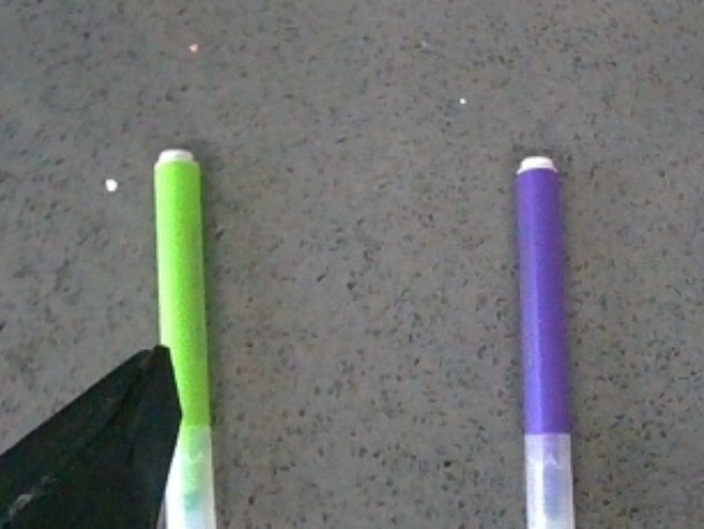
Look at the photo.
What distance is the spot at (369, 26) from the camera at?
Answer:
13.9 inches
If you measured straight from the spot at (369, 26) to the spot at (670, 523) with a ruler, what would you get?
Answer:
8.3 inches
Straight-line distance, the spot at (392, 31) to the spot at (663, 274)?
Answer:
5.5 inches
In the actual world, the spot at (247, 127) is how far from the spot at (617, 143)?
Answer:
5.5 inches
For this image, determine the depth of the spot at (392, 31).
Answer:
13.9 inches
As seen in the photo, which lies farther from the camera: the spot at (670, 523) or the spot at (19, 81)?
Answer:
the spot at (19, 81)
